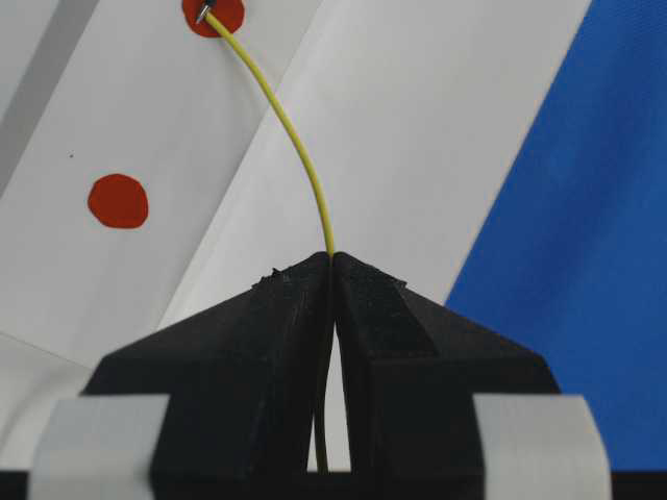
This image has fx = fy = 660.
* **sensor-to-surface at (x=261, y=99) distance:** 0.19 m
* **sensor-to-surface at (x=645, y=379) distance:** 0.26 m
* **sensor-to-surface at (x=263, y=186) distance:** 0.21 m
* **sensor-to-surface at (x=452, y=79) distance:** 0.22 m
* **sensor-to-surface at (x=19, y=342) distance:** 0.20 m
